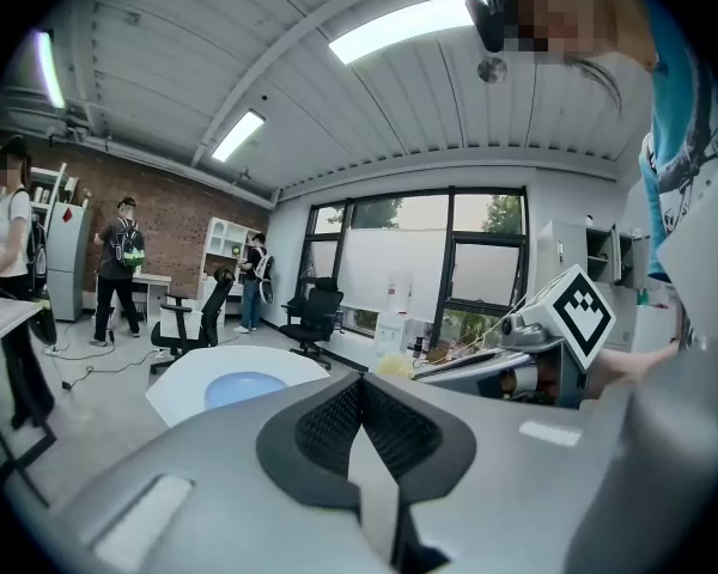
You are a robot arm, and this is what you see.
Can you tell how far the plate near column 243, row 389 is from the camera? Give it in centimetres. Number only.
44.0
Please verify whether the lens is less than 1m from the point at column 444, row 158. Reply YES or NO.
NO
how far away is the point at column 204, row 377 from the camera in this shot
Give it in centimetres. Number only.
44.0
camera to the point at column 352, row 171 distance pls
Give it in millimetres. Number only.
2398
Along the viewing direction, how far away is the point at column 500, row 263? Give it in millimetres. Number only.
1747
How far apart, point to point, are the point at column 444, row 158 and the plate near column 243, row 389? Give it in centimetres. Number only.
255.8
